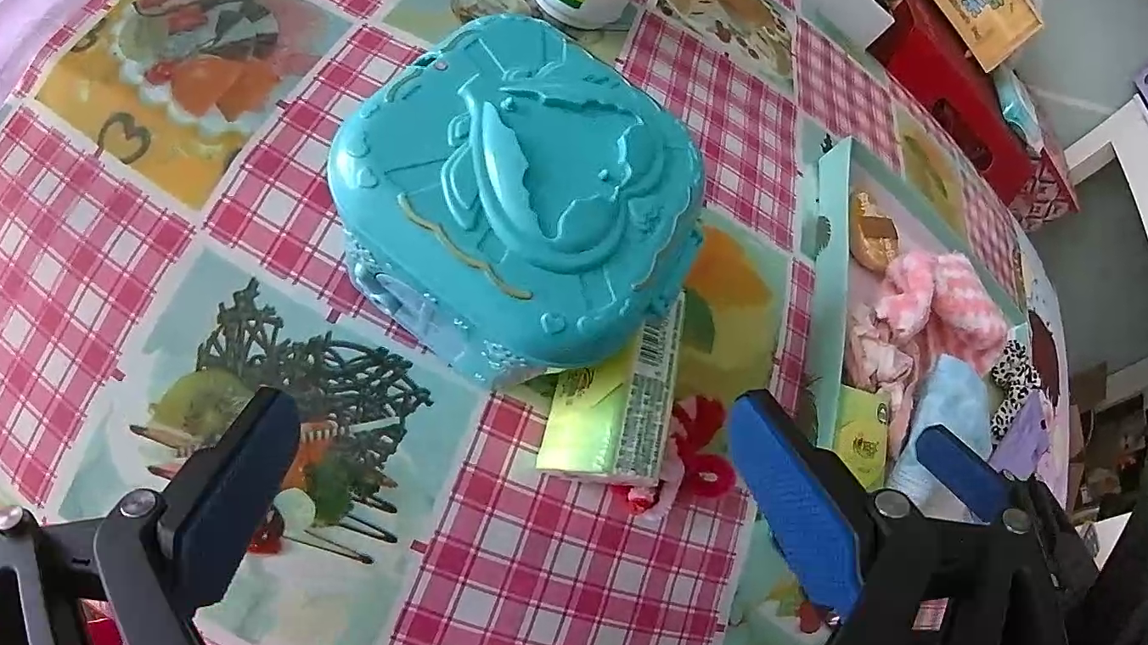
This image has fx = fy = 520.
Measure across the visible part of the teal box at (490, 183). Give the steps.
True size: about 8.1 cm
Opposite edges: (377, 93), (658, 317)
Size in pixels = sqrt((658 - 377)^2 + (317 - 93)^2) = 359 px
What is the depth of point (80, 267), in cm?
14.2
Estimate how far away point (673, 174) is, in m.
0.124
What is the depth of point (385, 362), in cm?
17.0
